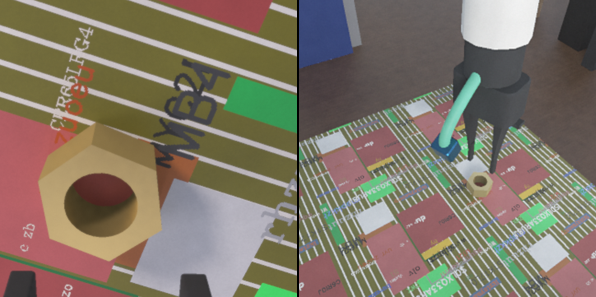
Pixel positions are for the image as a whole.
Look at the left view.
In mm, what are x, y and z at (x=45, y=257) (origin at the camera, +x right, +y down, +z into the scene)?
(-41, 44, 193)

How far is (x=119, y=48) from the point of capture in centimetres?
16.0

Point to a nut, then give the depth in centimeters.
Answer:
(89,218), 17.4 centimeters

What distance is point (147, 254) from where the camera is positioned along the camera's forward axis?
0.194 metres

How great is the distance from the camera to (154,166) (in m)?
0.158

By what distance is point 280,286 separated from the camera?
201 mm

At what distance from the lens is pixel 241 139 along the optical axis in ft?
0.572

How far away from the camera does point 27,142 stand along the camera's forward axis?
173 millimetres

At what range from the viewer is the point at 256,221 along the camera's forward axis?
0.618 ft

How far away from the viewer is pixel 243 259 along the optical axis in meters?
0.195
